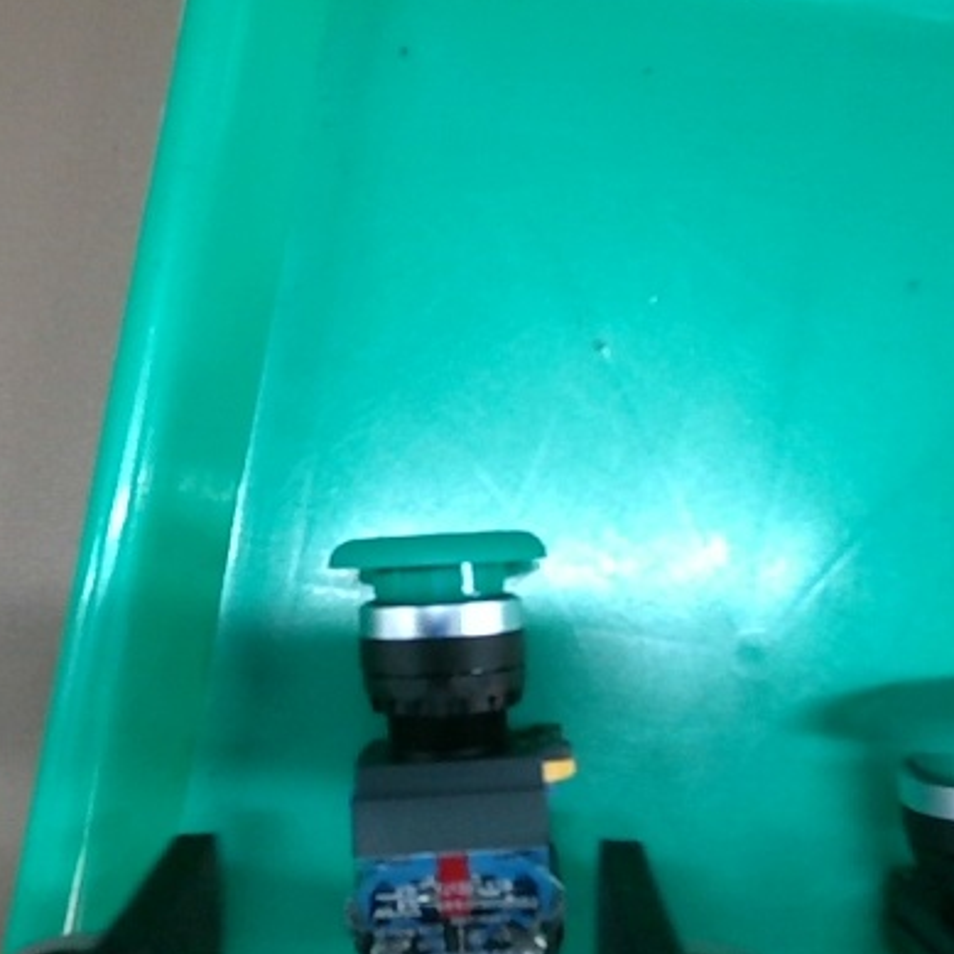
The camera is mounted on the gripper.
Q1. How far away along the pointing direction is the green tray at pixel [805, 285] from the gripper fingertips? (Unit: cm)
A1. ~4.3 centimeters.

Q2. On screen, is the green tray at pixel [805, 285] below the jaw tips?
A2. No.

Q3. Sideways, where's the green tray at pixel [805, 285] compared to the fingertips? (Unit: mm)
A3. Right: 79 millimeters.

